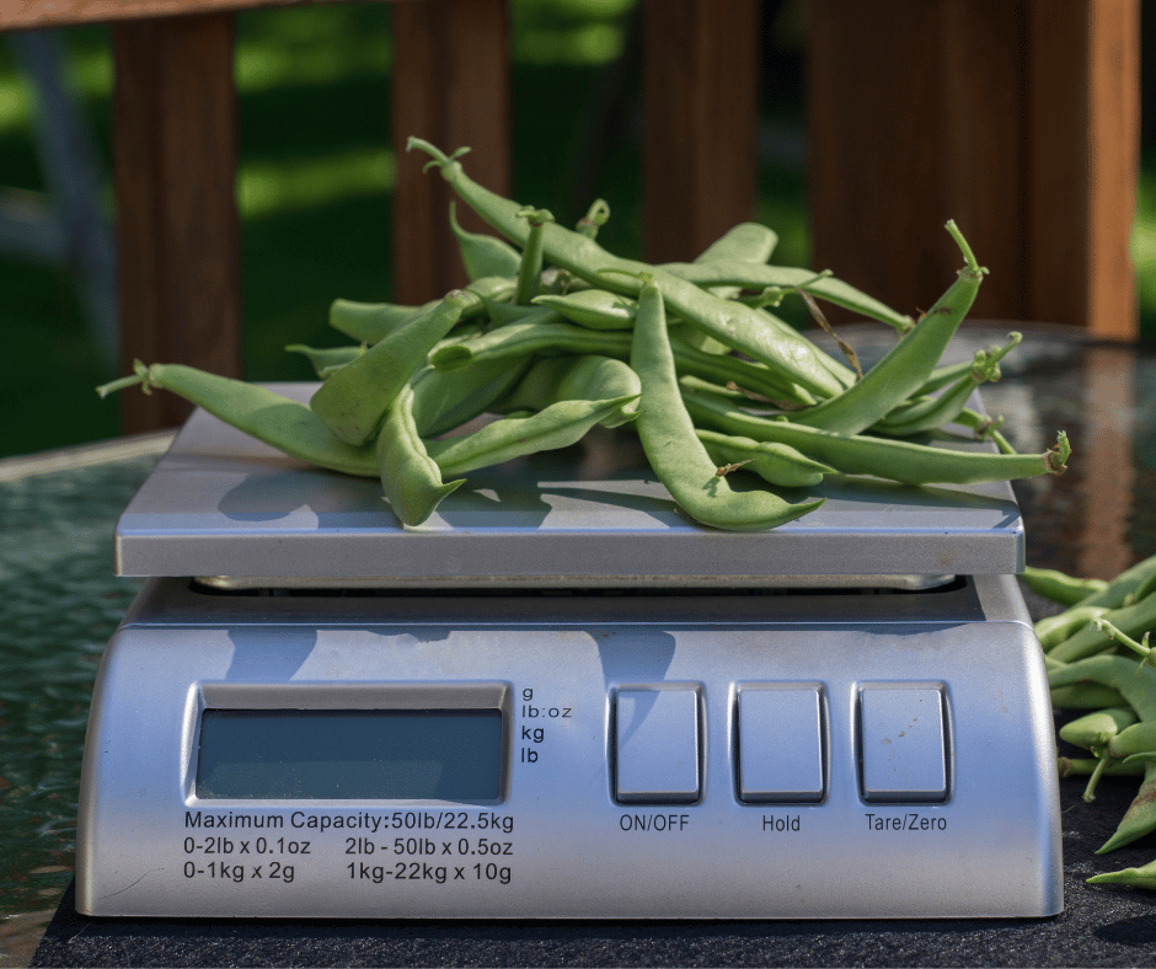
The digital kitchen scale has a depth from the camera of 44.0cm.
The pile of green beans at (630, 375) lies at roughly 48.7cm from the camera.
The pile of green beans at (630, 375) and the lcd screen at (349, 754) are 10.8cm apart.
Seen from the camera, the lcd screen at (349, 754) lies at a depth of 44.3cm.
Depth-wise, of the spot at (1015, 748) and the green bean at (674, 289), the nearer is the spot at (1015, 748).
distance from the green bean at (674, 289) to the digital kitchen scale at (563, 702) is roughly 11.7cm
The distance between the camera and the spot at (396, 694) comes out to 44.5cm.
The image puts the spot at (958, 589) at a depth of 46.9cm.
